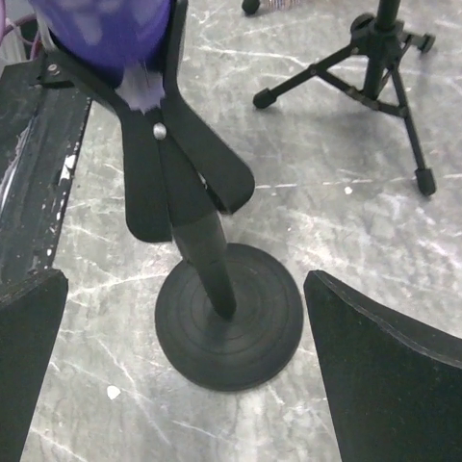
How far is the small tripod stand at [381, 42] laterally from where the fingertips are?
Answer: 14.2 centimetres right
What forward advance puts the fingertips level with the round-base stand at [228, 355]?
Answer: approx. 4.0 centimetres
What's the approach-axis offset to the small tripod stand at [381, 42] from the fingertips?
Answer: approx. 22.5 centimetres
